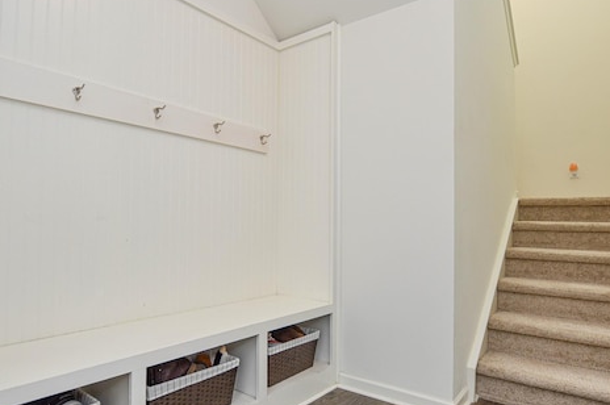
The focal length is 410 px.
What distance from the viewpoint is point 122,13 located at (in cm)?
187

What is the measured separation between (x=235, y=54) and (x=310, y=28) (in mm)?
497

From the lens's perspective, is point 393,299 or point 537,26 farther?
point 537,26

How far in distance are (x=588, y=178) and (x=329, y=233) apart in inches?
111

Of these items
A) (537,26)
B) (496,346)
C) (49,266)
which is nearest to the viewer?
(49,266)

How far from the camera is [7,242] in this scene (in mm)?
1494

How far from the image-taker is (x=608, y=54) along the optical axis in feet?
12.0

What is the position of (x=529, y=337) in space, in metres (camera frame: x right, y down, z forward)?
(1.23, 0.74, 2.22)

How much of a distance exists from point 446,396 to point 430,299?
1.51 ft

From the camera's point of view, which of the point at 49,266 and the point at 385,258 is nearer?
the point at 49,266

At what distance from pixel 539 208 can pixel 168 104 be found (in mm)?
2889

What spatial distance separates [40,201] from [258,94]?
136 centimetres

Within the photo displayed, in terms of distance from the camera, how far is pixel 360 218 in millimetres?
2283

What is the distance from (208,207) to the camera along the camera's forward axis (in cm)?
219

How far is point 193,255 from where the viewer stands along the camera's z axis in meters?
2.11

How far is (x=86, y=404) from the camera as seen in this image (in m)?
1.38

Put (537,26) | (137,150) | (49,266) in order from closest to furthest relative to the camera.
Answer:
1. (49,266)
2. (137,150)
3. (537,26)

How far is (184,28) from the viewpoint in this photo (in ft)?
6.96

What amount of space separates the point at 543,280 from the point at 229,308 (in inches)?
78.0

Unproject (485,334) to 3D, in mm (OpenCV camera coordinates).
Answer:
(1022, 748, 2292)

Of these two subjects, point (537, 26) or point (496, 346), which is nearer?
point (496, 346)

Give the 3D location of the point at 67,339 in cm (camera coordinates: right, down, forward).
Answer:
(-91, 53, 155)

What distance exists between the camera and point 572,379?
6.28 feet
